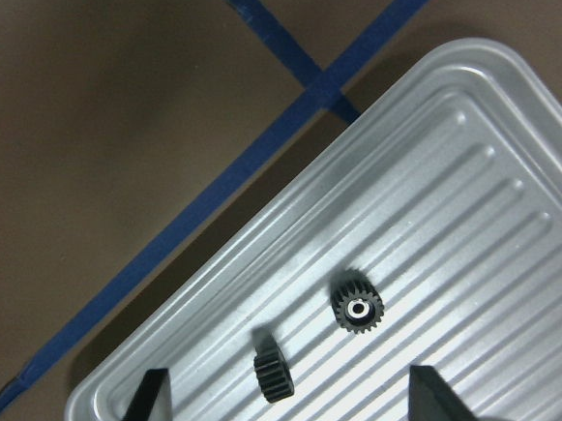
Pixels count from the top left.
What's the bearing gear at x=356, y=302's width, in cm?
I'd put it at 2.0 centimetres.
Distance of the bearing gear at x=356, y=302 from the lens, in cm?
Looks like 19.7 centimetres.
